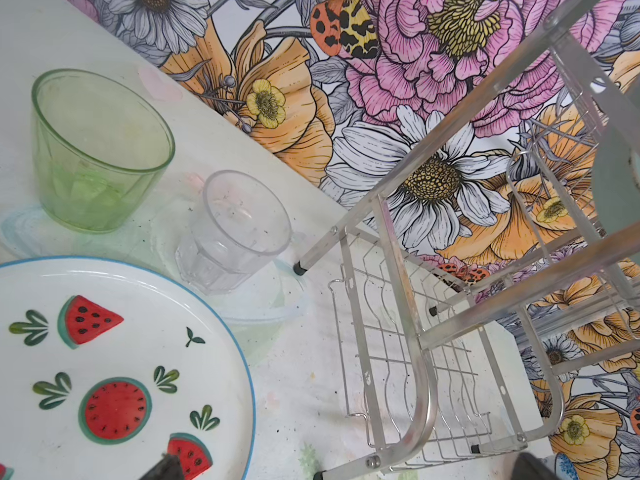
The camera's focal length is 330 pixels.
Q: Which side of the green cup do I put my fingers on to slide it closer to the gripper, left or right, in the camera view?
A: Left.
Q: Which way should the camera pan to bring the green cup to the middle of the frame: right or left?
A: Left.
